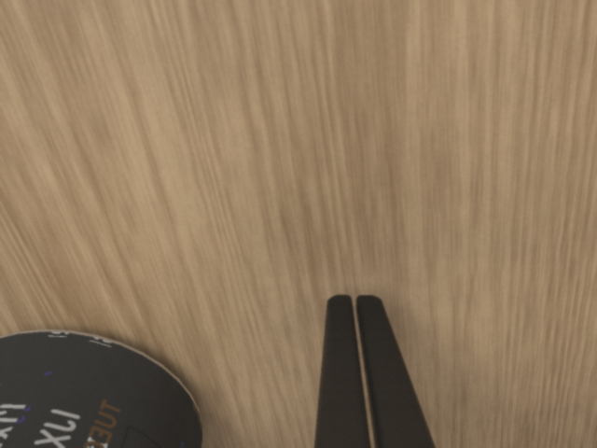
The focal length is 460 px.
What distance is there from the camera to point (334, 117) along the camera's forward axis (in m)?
0.100

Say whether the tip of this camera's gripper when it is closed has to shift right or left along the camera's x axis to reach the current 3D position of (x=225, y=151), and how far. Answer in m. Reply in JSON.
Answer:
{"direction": "left", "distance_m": 0.030}

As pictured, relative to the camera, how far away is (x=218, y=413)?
0.141 metres

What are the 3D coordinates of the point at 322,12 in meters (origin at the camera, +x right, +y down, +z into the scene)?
(0.005, -0.041, 0.090)

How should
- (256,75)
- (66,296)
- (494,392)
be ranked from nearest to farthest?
(256,75)
(66,296)
(494,392)

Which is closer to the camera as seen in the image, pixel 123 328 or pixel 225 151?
pixel 225 151

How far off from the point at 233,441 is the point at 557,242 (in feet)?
0.370

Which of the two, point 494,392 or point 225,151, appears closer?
point 225,151

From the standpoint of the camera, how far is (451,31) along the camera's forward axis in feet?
0.304

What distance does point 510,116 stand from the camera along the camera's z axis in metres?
0.101

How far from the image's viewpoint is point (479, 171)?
10.7cm

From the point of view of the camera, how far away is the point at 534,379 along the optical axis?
0.140 meters

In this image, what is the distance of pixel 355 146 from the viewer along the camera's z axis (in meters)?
0.103

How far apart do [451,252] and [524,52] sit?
0.049m

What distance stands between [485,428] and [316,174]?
10.5cm

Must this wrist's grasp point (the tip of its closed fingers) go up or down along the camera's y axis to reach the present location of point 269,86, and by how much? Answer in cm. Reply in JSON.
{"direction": "up", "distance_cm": 4.8}

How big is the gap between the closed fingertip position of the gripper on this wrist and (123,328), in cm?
6.3

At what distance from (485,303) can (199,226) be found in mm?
79

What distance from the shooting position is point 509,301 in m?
0.125

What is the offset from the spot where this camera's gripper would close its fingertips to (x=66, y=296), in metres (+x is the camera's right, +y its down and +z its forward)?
(-0.074, -0.001, 0.006)

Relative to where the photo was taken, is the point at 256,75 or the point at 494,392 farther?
the point at 494,392

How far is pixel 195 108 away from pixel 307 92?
2.4cm

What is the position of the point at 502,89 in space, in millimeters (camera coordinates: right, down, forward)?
(44, -29, 99)

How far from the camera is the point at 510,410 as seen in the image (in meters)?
0.146

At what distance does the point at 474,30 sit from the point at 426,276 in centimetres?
6.0

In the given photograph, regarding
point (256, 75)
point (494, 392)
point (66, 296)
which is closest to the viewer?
point (256, 75)

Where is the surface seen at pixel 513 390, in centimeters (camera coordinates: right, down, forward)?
(6.6, 5.1, 14.1)
